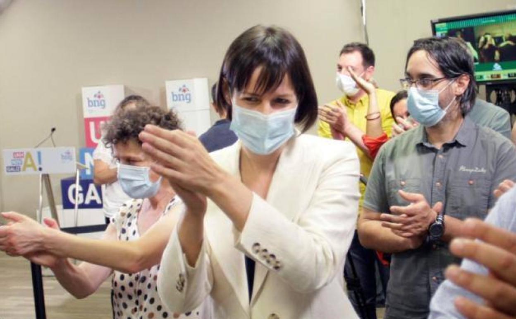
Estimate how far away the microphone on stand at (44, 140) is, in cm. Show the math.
Opposite edges: (55, 126), (36, 147)
Actual span ≈ 34.9 cm
Span in the image = √((55 − 36)² + (147 − 126)²) = 28 px
Focal length ≈ 580 px
Distance = focal length × actual span ÷ span in the image = 580 × 34.9 ÷ 28 = 722.9 cm
